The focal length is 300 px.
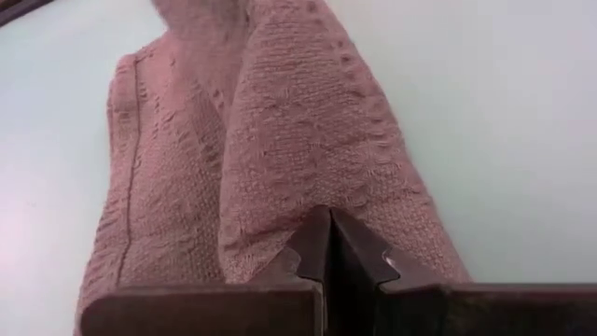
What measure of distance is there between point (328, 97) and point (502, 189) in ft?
0.24

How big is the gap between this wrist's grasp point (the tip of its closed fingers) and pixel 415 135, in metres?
0.06

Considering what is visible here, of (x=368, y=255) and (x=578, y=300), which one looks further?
(x=368, y=255)

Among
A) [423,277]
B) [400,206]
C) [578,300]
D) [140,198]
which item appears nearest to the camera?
[578,300]

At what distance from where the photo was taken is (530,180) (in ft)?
0.36

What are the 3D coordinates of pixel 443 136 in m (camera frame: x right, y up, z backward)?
(0.059, 0.014, -0.125)

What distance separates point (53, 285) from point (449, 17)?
23.3cm

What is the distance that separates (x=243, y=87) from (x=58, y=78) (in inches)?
7.32

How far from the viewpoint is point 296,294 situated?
0.04 m

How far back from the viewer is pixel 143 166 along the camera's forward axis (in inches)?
6.02

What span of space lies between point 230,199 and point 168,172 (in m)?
0.05

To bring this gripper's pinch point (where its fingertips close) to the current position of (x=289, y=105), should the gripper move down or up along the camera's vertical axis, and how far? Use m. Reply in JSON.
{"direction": "up", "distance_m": 0.044}

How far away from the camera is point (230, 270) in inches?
4.31

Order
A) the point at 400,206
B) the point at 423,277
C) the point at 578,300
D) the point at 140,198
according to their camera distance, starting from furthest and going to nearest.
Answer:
the point at 140,198 > the point at 400,206 > the point at 423,277 > the point at 578,300

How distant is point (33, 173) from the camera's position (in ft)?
0.59

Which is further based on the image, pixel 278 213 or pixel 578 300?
pixel 278 213

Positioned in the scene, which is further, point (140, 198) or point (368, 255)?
point (140, 198)

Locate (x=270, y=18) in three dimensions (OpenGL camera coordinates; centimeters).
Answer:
(-1.2, 6.3, -12.4)

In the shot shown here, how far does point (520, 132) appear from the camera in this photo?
0.12 metres

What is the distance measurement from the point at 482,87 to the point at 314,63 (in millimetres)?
74

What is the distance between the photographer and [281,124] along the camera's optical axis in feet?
0.38

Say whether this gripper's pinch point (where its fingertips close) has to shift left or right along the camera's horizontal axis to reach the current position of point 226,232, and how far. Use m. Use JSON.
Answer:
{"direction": "left", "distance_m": 0.038}

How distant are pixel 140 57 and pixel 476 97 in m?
0.19

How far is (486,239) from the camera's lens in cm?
10.6

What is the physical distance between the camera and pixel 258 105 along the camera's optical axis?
11.7 cm

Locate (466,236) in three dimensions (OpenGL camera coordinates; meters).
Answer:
(0.060, -0.023, -0.108)

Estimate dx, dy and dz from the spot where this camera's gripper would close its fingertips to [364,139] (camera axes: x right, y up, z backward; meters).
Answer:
(0.013, 0.031, -0.003)
